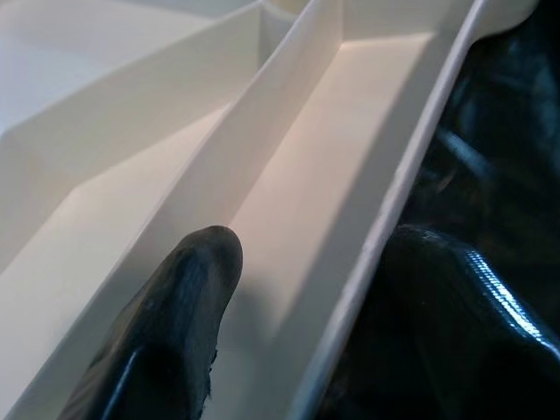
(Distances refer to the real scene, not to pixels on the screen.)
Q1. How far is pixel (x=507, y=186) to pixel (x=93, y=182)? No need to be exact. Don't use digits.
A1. one hundred sixty-nine millimetres

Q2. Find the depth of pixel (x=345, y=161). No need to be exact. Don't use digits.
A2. one hundred thirty-nine millimetres

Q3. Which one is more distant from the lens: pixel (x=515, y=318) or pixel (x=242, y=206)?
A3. pixel (x=242, y=206)

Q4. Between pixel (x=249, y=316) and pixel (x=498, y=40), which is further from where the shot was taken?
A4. pixel (x=498, y=40)

